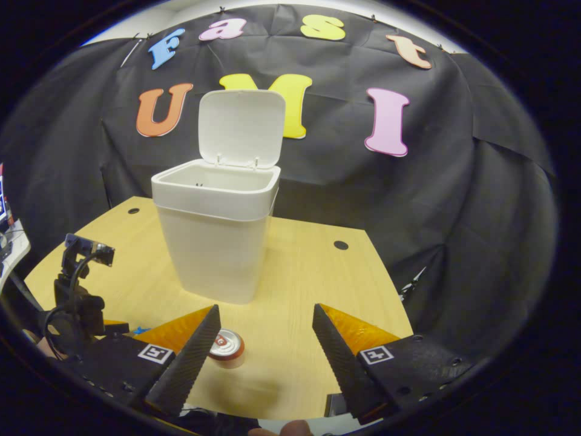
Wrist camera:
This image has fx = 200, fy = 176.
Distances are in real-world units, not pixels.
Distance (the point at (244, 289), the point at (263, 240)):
12.3 centimetres
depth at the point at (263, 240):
31.2 centimetres
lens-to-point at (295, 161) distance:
65.8 centimetres
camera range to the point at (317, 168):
66.1 centimetres
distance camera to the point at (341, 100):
54.9 centimetres
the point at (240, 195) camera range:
23.9 centimetres
